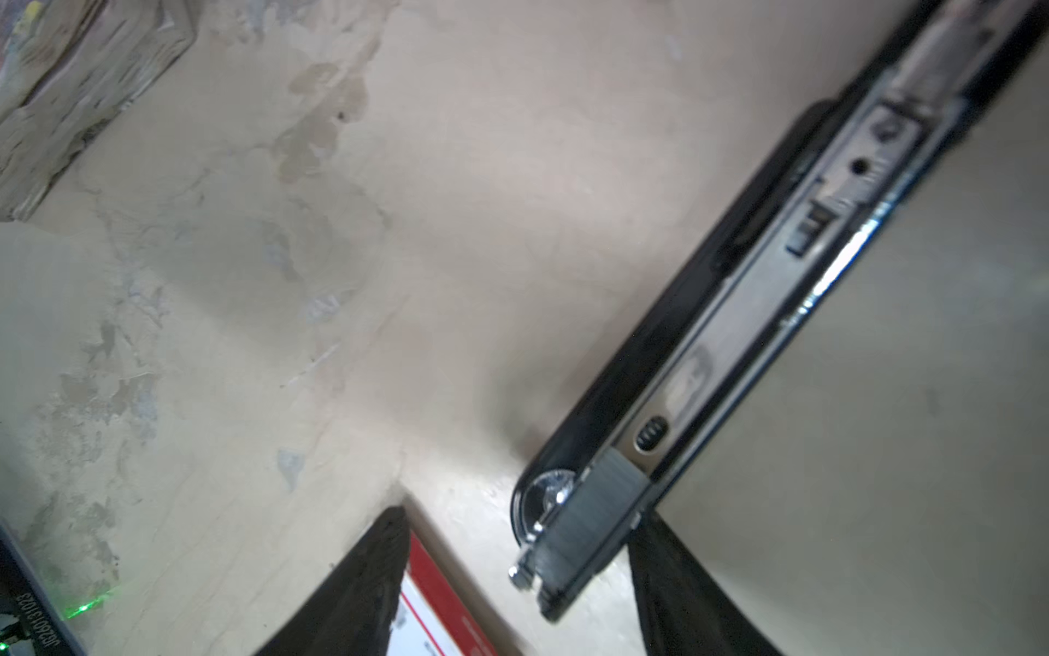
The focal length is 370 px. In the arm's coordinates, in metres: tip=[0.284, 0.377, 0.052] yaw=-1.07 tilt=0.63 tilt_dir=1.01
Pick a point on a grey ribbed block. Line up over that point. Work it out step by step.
Grey ribbed block: at (601, 511)
Going straight down, the gripper lands at: (534, 506)
Offset right in the image ≈ 0.021 m
Offset up in the image ≈ 0.008 m
Image right, in the arm's axes = (cos(yaw), sin(yaw)) = (cos(-1.07), sin(-1.07)) = (0.480, -0.877)
Image up, in the arm's axes = (-sin(yaw), cos(yaw)) = (0.877, 0.480)
Move = offset right × image right + offset up × image up = 0.021 × (0.480, -0.877) + 0.008 × (0.877, 0.480) = (0.017, -0.015) m
New position = tip + move = (0.284, 0.377) + (0.017, -0.015) = (0.301, 0.362) m
Distance to move = √(0.017² + (-0.015)²) = 0.023 m
Lined up before moving (within 0.02 m)? 0.023 ≥ 0.02, so no
